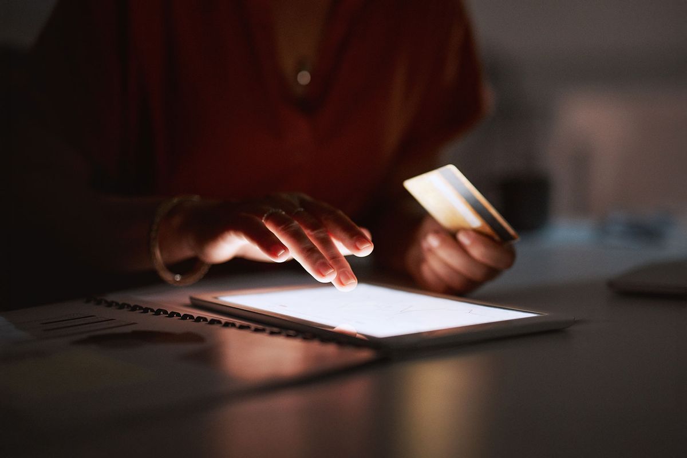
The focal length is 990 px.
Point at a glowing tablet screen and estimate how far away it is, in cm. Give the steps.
Position in the image: (374, 308)
Edges: (217, 297), (536, 314)
Size in the image = √((536 − 217)² + (314 − 297)²) = 319 px
Actual size ≈ 21.7 cm
Distance from the camera = focal length × actual size ÷ size in the image = 990 × 21.7 ÷ 319 = 67.3 cm
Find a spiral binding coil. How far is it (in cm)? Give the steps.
Position in the image: (207, 320)
Edges: (83, 300), (350, 343)
Size in the image = √((350 − 83)² + (343 − 300)²) = 270 px
Actual size ≈ 18.1 cm
Distance from the camera = focal length × actual size ÷ size in the image = 990 × 18.1 ÷ 270 = 66.4 cm
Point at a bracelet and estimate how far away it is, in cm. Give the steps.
Position in the image: (156, 247)
Edges: (164, 201), (180, 285)
Size in the image = √((180 − 164)² + (285 − 201)²) = 86 px
Actual size ≈ 6.8 cm
Distance from the camera = focal length × actual size ÷ size in the image = 990 × 6.8 ÷ 86 = 78.3 cm
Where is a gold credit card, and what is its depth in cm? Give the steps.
Position in the image: (458, 204)
Edges: (414, 176), (517, 238)
Size in the image = √((517 − 414)² + (238 − 176)²) = 120 px
Actual size ≈ 9.1 cm
Distance from the camera = focal length × actual size ÷ size in the image = 990 × 9.1 ÷ 120 = 75.1 cm
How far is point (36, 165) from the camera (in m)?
0.90
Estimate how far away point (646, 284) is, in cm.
78.7
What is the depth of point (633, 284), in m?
0.79
